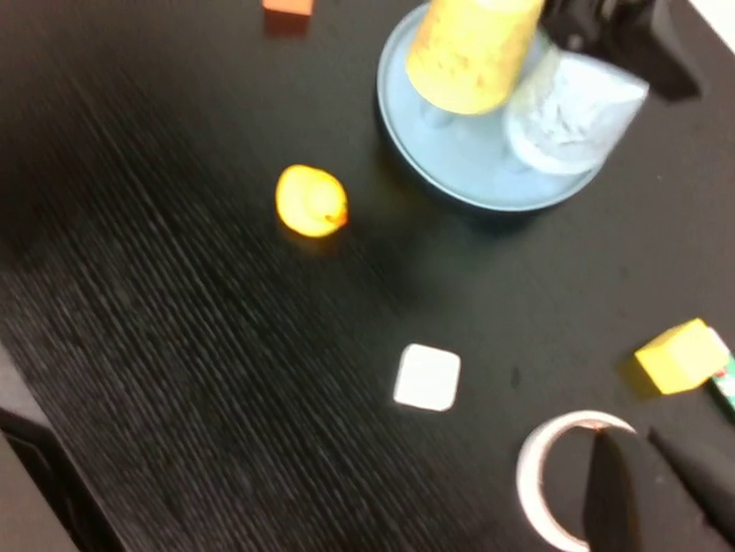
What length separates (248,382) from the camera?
0.473 meters

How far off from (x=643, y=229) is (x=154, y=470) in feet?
1.358

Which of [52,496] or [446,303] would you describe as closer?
[446,303]

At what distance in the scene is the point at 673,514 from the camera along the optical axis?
85 millimetres

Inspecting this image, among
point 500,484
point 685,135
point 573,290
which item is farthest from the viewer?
point 685,135

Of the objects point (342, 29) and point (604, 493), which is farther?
point (342, 29)

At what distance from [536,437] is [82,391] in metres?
0.305

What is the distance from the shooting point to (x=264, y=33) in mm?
562

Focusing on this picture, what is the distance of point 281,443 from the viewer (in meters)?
0.465

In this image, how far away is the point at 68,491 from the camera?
112.4 centimetres

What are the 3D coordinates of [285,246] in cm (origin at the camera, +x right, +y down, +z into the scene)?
(-5.4, -2.7, 50.8)

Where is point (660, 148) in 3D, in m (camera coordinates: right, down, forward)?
(0.257, -0.114, 0.594)

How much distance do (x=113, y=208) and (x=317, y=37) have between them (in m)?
0.217

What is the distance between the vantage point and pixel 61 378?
1.490ft

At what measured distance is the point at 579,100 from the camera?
17.10 inches

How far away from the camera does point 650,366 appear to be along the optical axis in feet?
1.683

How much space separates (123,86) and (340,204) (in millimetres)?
192

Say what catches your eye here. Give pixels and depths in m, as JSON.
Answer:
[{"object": "light blue cup", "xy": [569, 109], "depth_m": 0.444}, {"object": "yellow cup", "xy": [471, 46], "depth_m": 0.443}, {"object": "cup stand", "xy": [459, 161], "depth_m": 0.553}]
